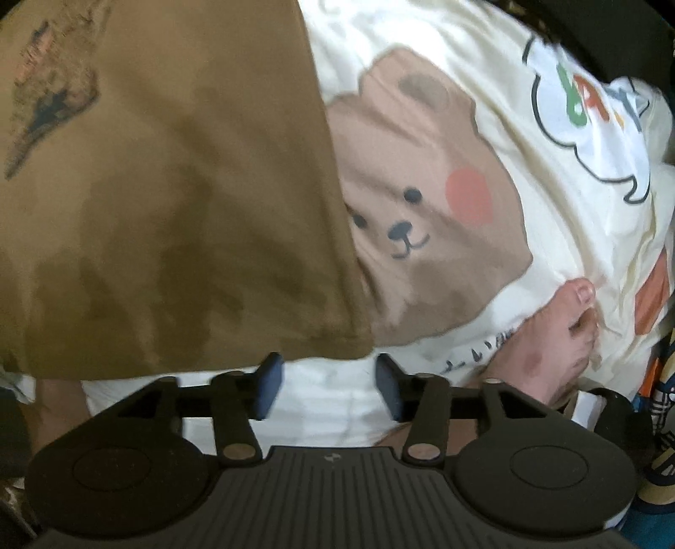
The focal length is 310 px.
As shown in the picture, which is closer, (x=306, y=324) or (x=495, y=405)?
(x=495, y=405)

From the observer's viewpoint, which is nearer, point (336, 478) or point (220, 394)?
point (336, 478)

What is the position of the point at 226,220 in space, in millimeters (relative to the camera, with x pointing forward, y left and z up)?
(166, 65, 40)

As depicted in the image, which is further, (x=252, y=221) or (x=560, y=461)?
(x=252, y=221)

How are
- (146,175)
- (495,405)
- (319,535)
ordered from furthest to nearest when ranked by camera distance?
1. (146,175)
2. (495,405)
3. (319,535)

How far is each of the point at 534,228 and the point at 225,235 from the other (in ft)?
0.67

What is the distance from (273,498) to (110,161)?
0.674 feet

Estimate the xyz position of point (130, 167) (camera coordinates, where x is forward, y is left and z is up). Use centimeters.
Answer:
(14.9, 13.0, 7.6)

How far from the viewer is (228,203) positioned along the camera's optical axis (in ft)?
0.53

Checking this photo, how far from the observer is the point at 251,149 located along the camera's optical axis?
15.6cm

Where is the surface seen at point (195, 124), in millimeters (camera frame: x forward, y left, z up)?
(148, 85, 96)

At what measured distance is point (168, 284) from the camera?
173 millimetres

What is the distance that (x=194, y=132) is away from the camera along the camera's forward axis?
0.489 feet

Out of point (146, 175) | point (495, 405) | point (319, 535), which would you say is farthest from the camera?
point (146, 175)

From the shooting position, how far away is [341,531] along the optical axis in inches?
1.49

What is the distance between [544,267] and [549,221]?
3.4 cm

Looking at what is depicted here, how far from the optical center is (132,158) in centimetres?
14.8

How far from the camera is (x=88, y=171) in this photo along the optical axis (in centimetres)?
14.3

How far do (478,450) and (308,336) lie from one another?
147 millimetres

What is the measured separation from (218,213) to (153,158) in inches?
2.25

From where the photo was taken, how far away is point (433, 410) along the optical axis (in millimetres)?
74

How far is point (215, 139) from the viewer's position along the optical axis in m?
0.15

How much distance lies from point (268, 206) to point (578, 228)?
0.22 metres
